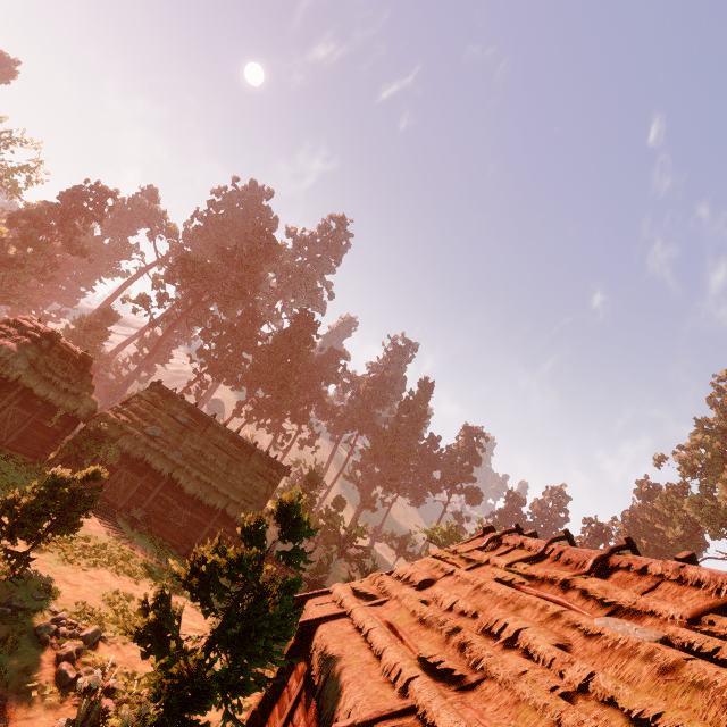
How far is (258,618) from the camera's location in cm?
632

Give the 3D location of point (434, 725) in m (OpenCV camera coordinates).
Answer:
(0.83, 4.25, 4.27)

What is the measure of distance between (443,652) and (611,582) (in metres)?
3.69

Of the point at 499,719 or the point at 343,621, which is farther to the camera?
the point at 343,621

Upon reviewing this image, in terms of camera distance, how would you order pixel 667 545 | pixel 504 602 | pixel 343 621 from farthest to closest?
pixel 667 545 → pixel 343 621 → pixel 504 602

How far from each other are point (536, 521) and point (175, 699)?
7456cm

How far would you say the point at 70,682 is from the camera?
909 cm

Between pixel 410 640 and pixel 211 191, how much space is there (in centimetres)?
8621

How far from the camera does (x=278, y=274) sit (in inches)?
2717

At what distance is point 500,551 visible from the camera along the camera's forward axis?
9.98m

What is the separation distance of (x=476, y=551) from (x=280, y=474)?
68.5 ft

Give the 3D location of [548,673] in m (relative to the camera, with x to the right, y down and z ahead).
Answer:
(2.38, 4.00, 4.70)

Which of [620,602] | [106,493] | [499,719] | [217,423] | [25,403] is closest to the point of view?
[499,719]

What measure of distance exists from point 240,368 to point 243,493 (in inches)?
1224

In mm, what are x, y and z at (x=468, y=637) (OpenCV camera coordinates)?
(1680, 4387, 5812)

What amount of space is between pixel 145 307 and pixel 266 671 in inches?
1793

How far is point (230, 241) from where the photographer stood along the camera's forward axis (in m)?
67.8

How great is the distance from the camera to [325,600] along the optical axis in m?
9.73

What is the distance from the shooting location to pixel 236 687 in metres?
5.90

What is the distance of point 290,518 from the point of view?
25.1 feet

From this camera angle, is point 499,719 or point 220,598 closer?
point 499,719

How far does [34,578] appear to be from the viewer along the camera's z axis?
1186 cm

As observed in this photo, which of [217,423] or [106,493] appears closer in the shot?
[106,493]
